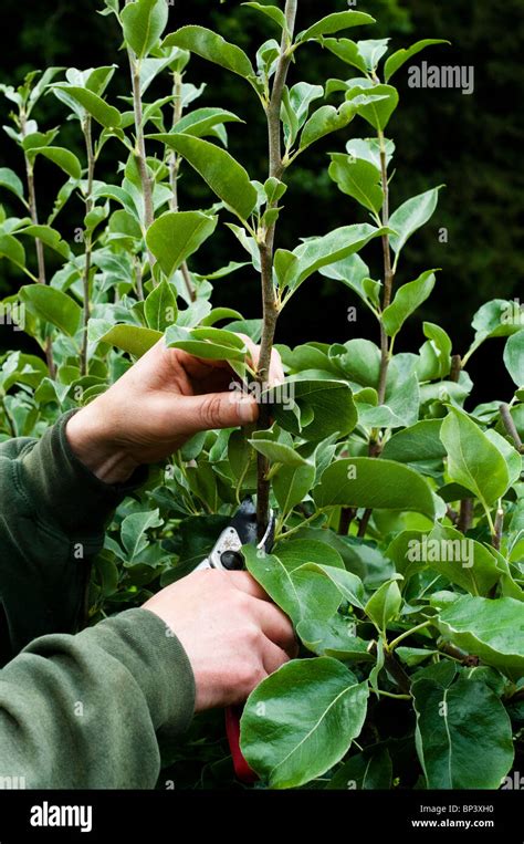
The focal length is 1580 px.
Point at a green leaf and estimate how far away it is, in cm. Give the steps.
Location: (302, 720)
Edge pixels: (255, 770), (348, 671)
Span in pixels = sqrt((348 - 255)**2 + (770 - 671)**2) = 136 px
True span ~ 8.5 cm
Depth = focal length * true span / span in pixels = 1580 * 8.5 / 136 = 98.8 cm
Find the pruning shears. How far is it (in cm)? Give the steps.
Location: (237, 562)
Edge pixels: (239, 779), (248, 496)
Span in pixels = sqrt((248 - 239)**2 + (779 - 496)**2) = 283 px
True span ~ 20.5 cm
Depth = focal length * true span / span in pixels = 1580 * 20.5 / 283 = 114.5 cm
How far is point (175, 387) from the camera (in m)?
1.16
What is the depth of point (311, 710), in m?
1.00
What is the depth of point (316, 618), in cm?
105.1
